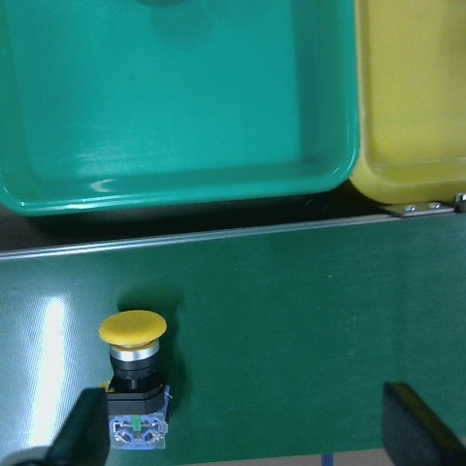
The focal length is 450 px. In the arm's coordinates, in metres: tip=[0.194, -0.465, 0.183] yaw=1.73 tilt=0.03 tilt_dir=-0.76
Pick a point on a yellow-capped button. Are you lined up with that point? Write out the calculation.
Yellow-capped button: at (130, 329)
Where the gripper would land: (232, 303)
Error right in the image ≈ -0.060 m
Error up in the image ≈ -0.010 m
Image right, in the arm's axes = (cos(yaw), sin(yaw)) = (cos(1.73), sin(1.73)) = (-0.159, 0.987)
Image up, in the arm's axes = (-sin(yaw), cos(yaw)) = (-0.987, -0.159)
Move = error right * image right + error up * image up = -0.060 * (-0.159, 0.987) + (-0.010) * (-0.987, -0.159) = (0.019, -0.058) m
New position = tip + move = (0.194, -0.465) + (0.019, -0.058) = (0.213, -0.523) m
Distance to move = sqrt(0.019^2 + (-0.058)^2) = 0.061 m
Lined up (within 0.02 m)? 0.061 >= 0.02, so no
